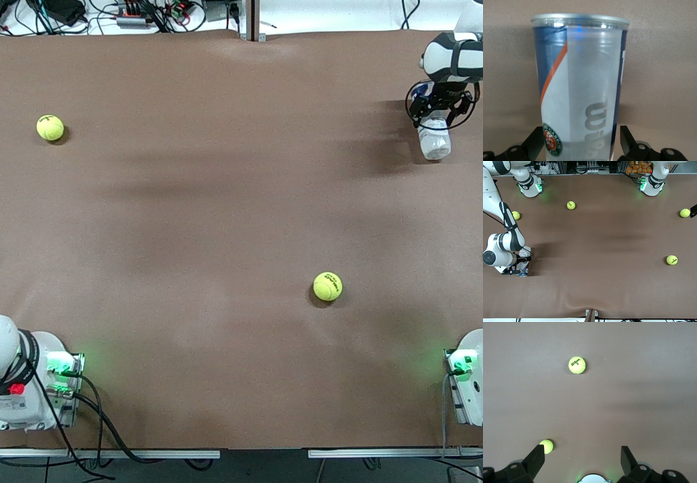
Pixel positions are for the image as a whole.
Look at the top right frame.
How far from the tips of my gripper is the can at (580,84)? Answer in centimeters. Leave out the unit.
9.0

